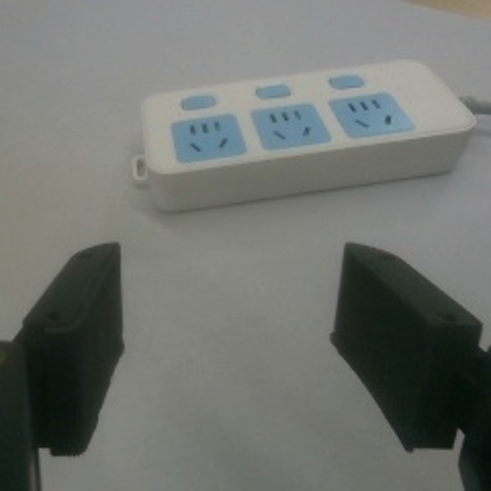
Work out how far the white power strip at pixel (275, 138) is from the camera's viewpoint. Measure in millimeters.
219 millimeters

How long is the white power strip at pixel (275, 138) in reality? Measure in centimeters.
16.8 centimeters

